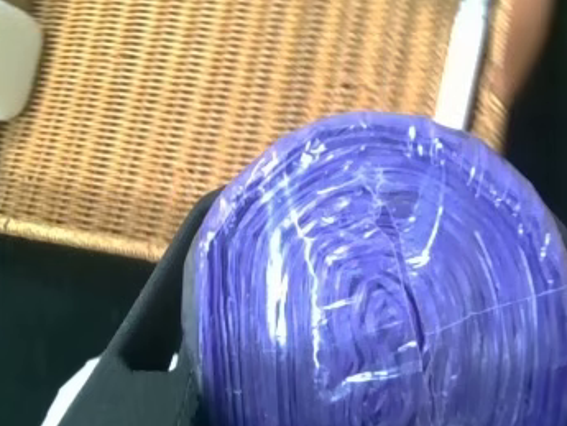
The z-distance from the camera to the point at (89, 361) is 14 inches.
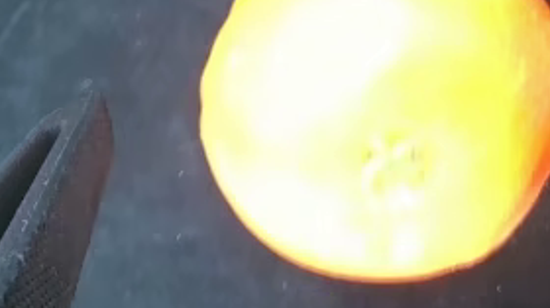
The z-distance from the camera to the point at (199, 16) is 6 inches.
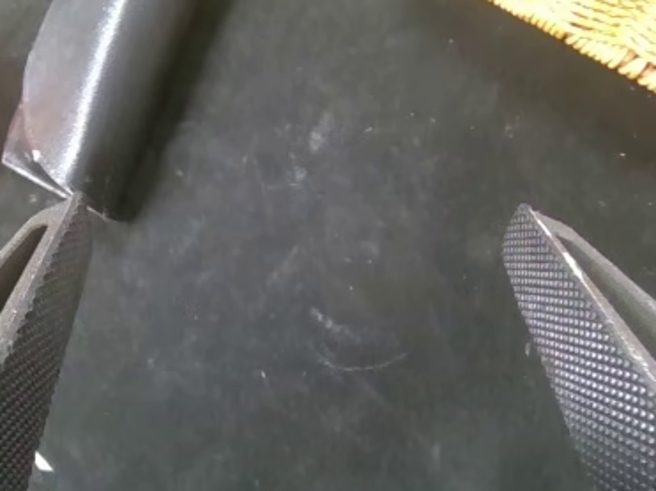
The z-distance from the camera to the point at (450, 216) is 9 inches.
